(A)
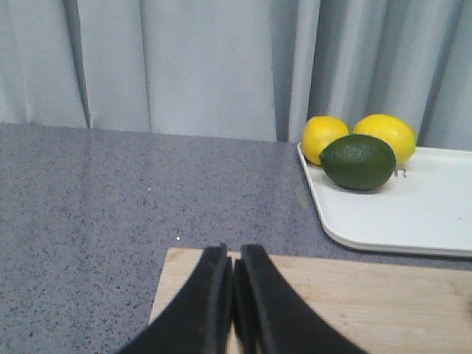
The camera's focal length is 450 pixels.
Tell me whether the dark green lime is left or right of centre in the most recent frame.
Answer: right
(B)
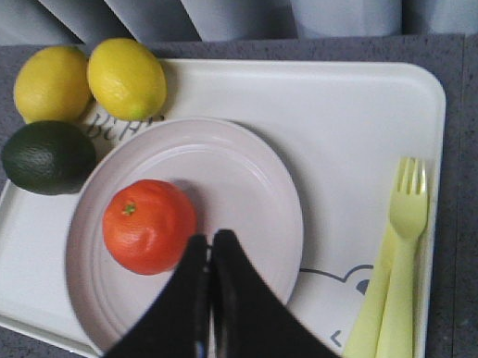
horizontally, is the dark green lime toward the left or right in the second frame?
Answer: left
